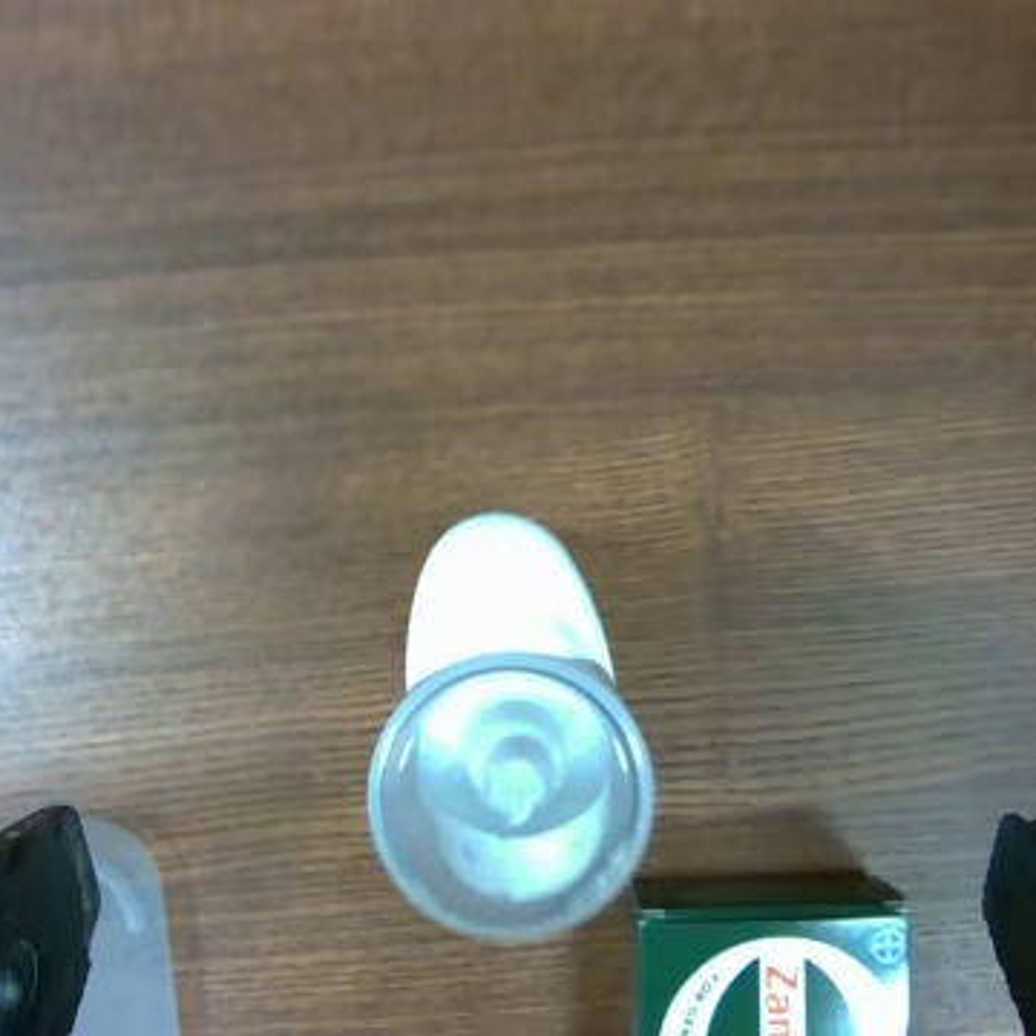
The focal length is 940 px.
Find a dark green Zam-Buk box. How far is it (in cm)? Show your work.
Position in the image: (775, 953)
Edge pixels: (640, 955), (907, 955)
Span in pixels = 907 - 640 = 267 px
True span: about 6.1 cm
Depth = focal length * true span / span in pixels = 940 * 6.1 / 267 = 21.5 cm
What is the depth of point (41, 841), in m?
0.084
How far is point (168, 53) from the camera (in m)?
0.237
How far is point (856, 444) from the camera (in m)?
0.240
